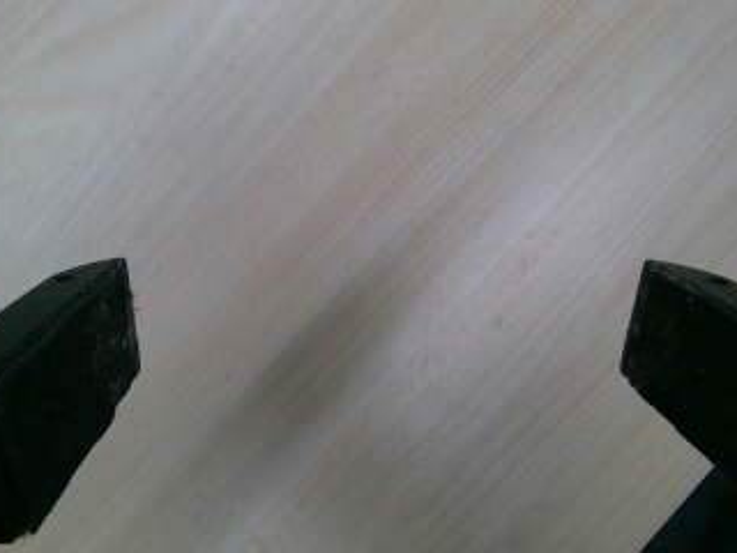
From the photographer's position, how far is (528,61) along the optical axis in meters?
0.171

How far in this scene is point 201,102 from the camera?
156 millimetres

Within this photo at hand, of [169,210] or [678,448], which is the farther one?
[678,448]

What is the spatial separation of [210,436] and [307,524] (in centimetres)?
4.3

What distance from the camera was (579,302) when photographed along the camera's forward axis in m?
0.174

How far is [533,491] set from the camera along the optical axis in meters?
0.172

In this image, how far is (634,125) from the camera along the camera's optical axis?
6.96 inches

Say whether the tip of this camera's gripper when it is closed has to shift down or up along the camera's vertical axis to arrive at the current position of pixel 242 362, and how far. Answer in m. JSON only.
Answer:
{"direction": "down", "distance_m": 0.021}

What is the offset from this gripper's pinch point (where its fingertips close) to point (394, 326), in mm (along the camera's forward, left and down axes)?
(52, -4, 10)

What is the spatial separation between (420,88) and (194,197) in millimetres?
82

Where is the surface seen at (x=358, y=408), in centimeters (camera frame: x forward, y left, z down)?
(16.3, 0.4, 4.3)

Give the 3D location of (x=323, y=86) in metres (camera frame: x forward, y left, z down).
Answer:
(0.162, 0.015, -0.062)

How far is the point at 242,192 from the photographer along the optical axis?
0.158 m

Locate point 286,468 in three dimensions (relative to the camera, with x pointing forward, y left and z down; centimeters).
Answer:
(16.0, 2.7, 6.2)

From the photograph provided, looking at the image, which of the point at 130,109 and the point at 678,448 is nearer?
the point at 130,109

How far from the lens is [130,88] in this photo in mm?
153

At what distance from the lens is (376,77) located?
164mm

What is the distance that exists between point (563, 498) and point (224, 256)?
0.460 feet

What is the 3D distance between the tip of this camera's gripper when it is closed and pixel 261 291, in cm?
6.1

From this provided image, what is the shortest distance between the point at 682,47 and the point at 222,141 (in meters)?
0.163

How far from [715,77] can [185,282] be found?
0.196m

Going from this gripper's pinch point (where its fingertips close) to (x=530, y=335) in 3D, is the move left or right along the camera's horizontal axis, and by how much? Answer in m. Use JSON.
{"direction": "right", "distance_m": 0.050}

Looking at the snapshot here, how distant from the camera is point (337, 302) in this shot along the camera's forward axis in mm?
163
